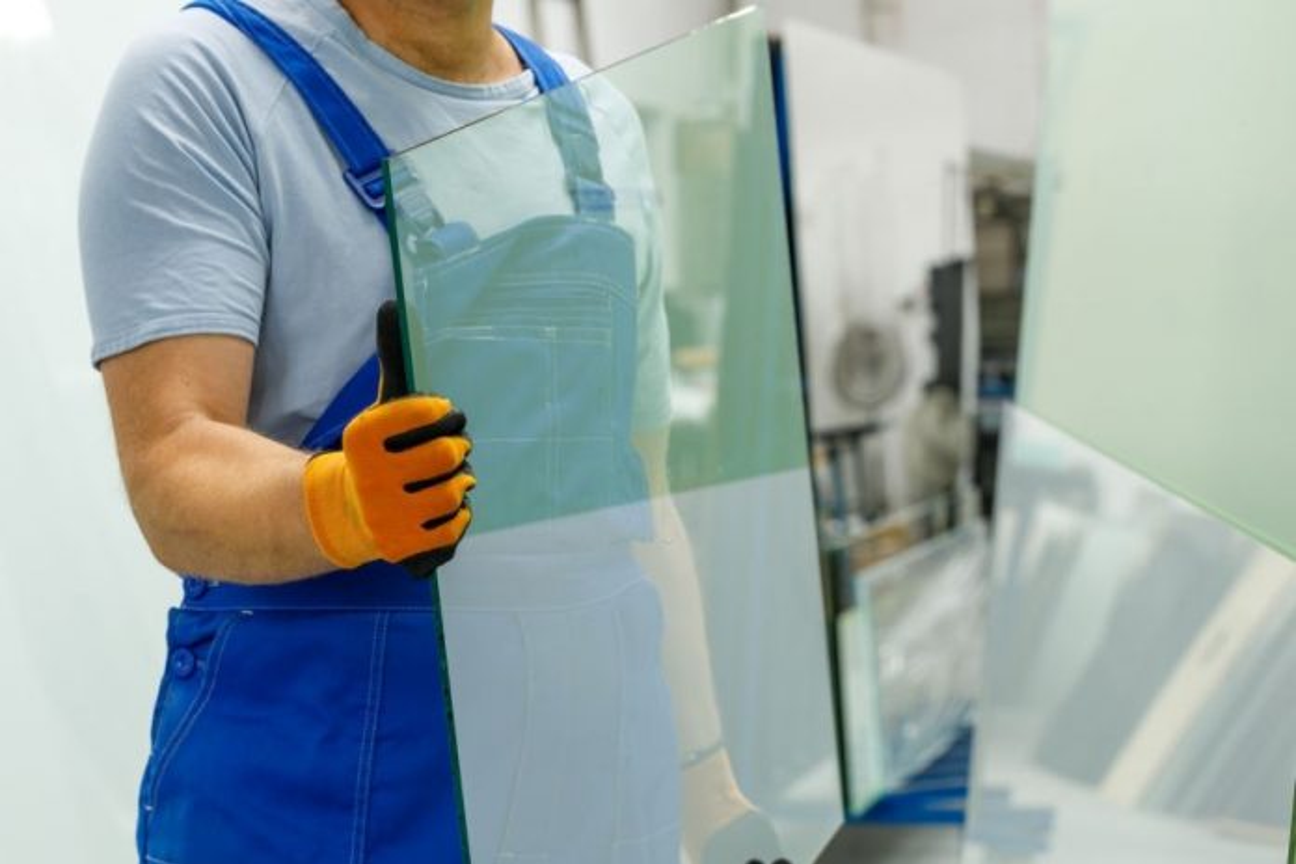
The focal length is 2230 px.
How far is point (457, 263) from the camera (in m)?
1.625
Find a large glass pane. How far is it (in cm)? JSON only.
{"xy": [621, 513], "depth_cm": 181.7}
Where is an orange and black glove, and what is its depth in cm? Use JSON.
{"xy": [393, 475], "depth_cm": 156.2}
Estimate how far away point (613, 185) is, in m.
1.838
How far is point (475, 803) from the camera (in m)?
1.617
